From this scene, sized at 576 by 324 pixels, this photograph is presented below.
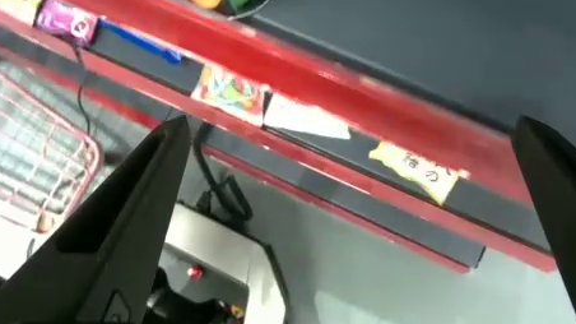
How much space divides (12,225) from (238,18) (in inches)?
49.03

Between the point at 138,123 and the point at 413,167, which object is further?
the point at 138,123

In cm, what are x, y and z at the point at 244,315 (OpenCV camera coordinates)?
(-9.5, 34.7, 97.2)

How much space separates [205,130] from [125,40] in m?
0.41

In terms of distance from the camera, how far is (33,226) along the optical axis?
1220 mm

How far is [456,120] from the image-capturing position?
23.0 centimetres

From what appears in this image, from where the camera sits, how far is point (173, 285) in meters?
0.99

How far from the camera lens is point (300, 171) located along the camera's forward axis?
1066mm

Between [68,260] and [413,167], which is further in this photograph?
[413,167]

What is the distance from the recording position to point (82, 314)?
73 mm

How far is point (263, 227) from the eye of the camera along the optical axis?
1.14 metres

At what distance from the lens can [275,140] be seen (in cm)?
68.3

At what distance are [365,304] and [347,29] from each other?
98.4 centimetres

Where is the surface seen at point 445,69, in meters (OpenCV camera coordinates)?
(0.091, -0.053, 0.234)

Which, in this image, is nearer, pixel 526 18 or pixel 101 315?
pixel 101 315

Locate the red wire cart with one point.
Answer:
(0, 133)

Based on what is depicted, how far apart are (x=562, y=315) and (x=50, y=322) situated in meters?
1.26

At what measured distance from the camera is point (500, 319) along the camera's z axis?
1.05 metres
